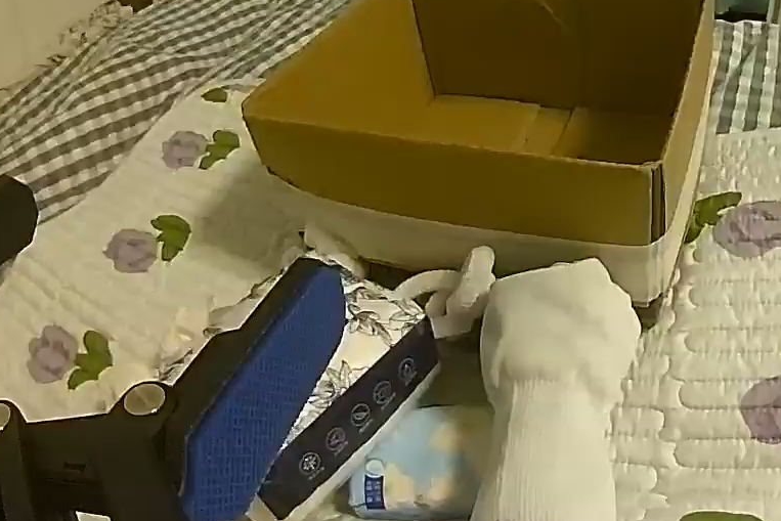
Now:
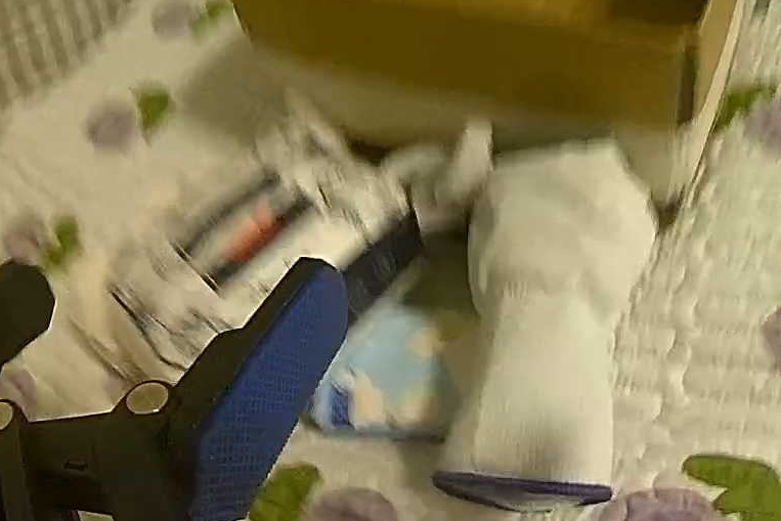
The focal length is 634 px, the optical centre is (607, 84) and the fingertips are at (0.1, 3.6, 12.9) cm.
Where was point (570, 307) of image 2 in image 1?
[571, 394]
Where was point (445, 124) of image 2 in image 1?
[452, 252]
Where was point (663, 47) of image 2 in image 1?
[634, 176]
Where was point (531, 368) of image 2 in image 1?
[541, 445]
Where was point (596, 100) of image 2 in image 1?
[580, 226]
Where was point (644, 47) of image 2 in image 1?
[617, 178]
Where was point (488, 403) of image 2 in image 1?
[506, 475]
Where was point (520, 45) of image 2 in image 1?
[511, 180]
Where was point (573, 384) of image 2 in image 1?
[578, 456]
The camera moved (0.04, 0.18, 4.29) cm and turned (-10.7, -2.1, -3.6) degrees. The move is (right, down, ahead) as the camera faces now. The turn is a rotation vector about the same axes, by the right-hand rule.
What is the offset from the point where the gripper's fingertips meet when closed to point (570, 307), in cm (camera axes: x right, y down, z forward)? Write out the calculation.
In image 1: (571, 394)
Lens distortion: too large to triangulate
Estimated depth ≈ 19.7 cm
Right of the camera ≈ -1.2 cm
Down from the camera ≈ 7.3 cm
From the fingertips = (right, down, depth) − fingertips = (-1.2, 7.3, 19.7) − (0.1, 3.6, 12.9) = (-1.3, 3.7, 6.8) cm
Between the fingers? no
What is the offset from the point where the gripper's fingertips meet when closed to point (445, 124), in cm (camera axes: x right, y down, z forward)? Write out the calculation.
In image 1: (452, 252)
Lens distortion: too large to triangulate
Estimated depth ≈ 25.8 cm
Right of the camera = (x − centre x) × depth / focal length = (445 − 607) × 25.8 / 634 = -6.6 cm
Down from the camera = (y − centre y) × depth / focal length = (124 − 84) × 25.8 / 634 = 1.6 cm
From the fingertips = (right, down, depth) − fingertips = (-6.6, 1.6, 25.8) − (0.1, 3.6, 12.9) = (-6.7, -2.0, 12.9) cm
Between the fingers? no
